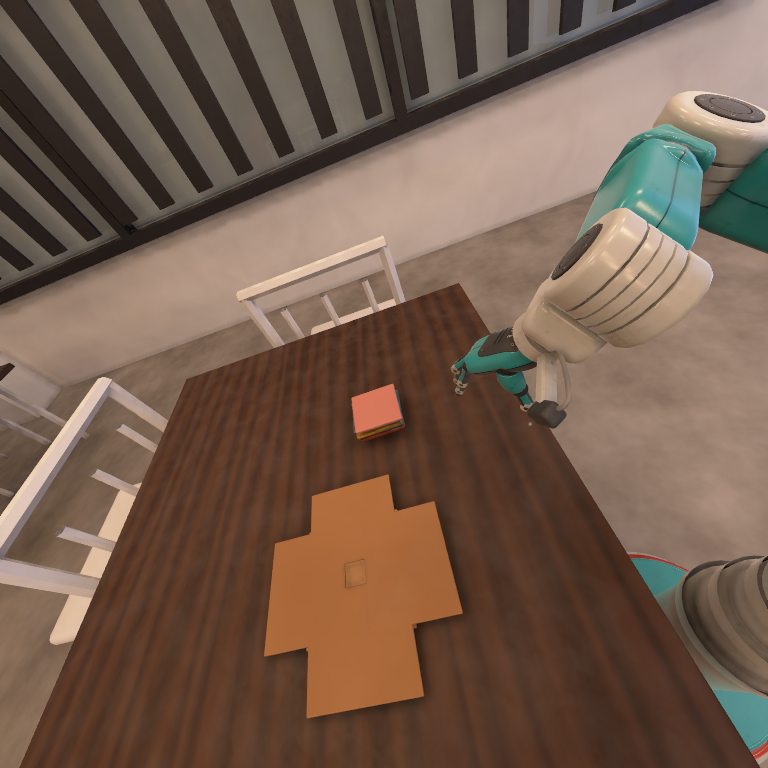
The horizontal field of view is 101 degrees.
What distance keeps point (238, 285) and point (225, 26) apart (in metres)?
1.423

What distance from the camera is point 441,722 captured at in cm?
33.7

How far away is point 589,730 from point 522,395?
13.10 inches

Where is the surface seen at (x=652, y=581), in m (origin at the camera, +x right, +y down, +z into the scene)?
(0.661, 0.486, 0.776)

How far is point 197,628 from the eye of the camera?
0.476m

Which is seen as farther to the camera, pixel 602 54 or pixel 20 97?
pixel 602 54

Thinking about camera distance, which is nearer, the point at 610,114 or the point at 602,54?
the point at 602,54

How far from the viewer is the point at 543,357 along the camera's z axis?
0.228 meters

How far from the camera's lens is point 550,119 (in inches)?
79.27

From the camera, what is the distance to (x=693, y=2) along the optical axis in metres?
1.651

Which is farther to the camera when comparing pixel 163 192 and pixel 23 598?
pixel 163 192

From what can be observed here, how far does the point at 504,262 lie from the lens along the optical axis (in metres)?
2.130

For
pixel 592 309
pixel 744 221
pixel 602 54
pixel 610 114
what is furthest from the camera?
pixel 610 114

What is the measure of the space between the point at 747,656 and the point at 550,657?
0.926 feet

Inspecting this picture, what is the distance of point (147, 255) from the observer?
225.8cm

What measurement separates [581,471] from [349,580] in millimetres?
1036

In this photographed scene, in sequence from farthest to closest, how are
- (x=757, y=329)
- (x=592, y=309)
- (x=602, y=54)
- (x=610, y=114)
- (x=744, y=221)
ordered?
1. (x=610, y=114)
2. (x=602, y=54)
3. (x=757, y=329)
4. (x=744, y=221)
5. (x=592, y=309)

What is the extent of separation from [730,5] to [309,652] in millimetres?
3454

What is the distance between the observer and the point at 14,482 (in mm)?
2208

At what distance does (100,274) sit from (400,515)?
295.3 centimetres

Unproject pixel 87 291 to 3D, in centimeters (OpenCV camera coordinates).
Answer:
(-223.5, -69.7, 237.8)

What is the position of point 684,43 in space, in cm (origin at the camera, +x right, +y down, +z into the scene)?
(175.5, -198.8, 184.3)

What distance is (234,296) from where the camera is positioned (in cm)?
256.3
